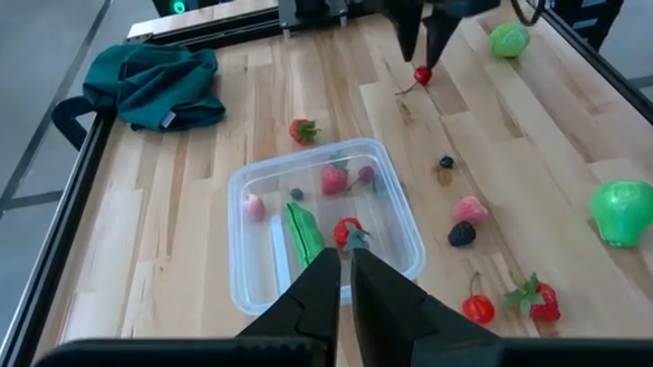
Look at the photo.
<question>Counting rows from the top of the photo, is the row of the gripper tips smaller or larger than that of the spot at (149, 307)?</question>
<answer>smaller</answer>
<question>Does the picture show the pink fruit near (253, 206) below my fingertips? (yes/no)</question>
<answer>no</answer>
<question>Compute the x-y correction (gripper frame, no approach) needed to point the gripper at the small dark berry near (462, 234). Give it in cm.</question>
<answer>13.7 centimeters to the right, 9.9 centimeters down</answer>
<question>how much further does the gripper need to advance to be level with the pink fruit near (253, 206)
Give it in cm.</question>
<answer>about 30.8 centimeters</answer>
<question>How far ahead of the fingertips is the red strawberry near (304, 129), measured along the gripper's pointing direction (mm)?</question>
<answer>about 403 millimeters</answer>
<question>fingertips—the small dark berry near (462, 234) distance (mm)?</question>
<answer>about 292 millimeters</answer>
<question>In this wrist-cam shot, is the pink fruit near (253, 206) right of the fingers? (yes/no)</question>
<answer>no</answer>
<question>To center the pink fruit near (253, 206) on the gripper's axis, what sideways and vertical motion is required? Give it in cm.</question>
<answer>8.7 centimeters to the left, 9.5 centimeters down</answer>
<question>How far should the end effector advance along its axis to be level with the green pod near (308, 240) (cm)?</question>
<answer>about 25.9 centimeters</answer>
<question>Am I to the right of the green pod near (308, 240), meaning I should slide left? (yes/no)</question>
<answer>yes</answer>
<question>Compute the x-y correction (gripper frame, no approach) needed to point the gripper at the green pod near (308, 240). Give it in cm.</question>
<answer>2.1 centimeters to the left, 11.5 centimeters down</answer>
